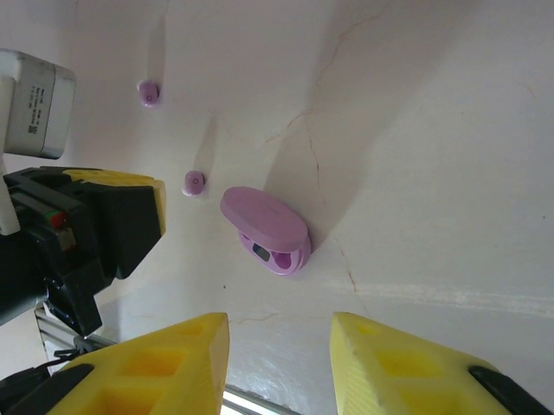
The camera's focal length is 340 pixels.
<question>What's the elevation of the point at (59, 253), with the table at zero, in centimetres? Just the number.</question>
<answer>13.6</answer>
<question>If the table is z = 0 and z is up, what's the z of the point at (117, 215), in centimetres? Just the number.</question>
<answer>10.0</answer>
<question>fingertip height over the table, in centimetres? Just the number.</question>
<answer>12.2</answer>
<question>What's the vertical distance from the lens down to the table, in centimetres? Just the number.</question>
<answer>18.8</answer>
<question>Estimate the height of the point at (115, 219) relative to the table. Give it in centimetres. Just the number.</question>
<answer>10.2</answer>
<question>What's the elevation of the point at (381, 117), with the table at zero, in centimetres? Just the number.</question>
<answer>0.0</answer>
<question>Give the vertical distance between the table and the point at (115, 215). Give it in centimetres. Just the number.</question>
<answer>10.2</answer>
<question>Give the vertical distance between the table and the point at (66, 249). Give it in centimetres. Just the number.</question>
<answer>13.3</answer>
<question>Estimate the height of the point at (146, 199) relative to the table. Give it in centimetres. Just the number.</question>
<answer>8.0</answer>
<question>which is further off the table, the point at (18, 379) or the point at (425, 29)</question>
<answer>point at (18, 379)</answer>
